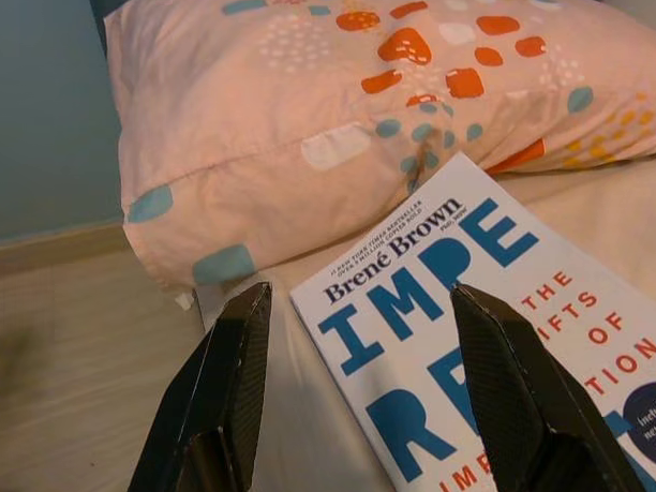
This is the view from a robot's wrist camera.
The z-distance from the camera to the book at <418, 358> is 235 millimeters.
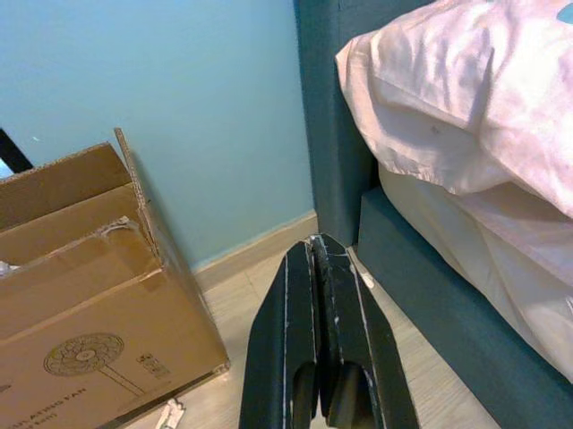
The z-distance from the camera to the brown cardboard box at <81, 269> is 364 millimeters.
